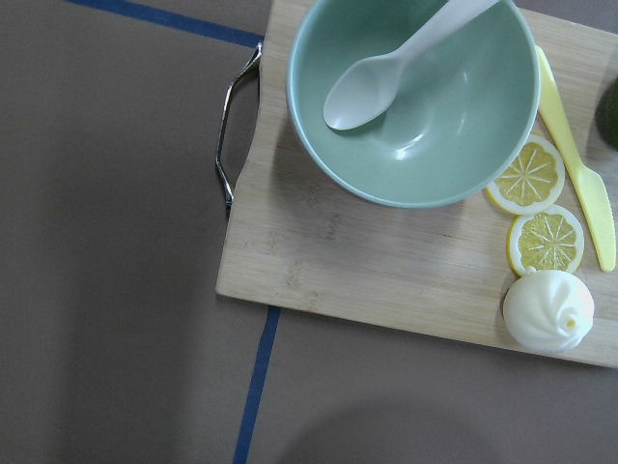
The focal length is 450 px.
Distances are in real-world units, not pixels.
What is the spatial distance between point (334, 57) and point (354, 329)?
0.616 feet

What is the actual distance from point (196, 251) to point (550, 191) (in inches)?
10.23

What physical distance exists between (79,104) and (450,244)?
27.7cm

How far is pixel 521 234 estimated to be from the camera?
0.325m

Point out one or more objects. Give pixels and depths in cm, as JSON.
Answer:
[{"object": "green bowl", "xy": [415, 126], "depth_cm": 29.2}, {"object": "wooden board", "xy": [386, 261], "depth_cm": 31.8}]

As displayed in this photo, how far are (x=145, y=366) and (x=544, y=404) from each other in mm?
303

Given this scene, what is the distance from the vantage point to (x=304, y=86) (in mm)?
258

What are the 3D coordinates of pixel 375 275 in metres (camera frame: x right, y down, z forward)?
(0.047, 0.032, 0.319)

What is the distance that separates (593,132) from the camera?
0.327 meters

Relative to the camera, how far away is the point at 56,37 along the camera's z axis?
30.3cm

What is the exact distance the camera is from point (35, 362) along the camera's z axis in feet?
1.026

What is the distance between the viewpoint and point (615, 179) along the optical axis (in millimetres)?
330

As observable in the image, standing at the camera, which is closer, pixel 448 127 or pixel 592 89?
pixel 448 127

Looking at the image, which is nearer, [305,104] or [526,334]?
[305,104]

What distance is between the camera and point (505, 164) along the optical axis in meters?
0.242

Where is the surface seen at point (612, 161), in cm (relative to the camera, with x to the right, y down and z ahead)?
(22.5, -5.1, 33.0)

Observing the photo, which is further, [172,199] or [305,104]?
[172,199]

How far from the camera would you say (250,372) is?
1.065ft
